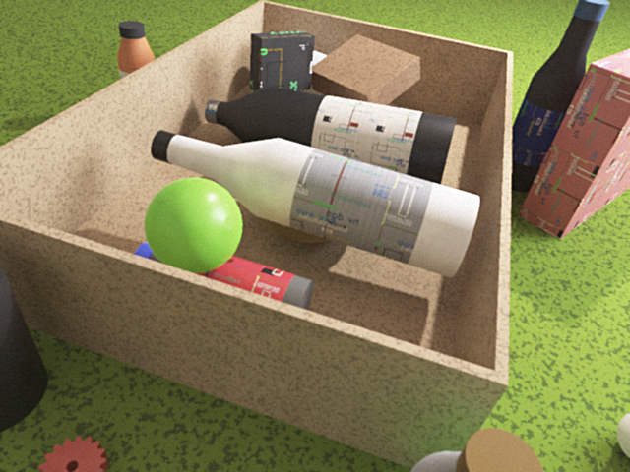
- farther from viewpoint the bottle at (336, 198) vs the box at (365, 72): The box
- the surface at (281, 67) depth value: 627 millimeters
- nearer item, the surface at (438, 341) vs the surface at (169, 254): The surface at (169, 254)
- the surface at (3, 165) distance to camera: 384 millimeters
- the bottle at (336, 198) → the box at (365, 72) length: 300 millimeters
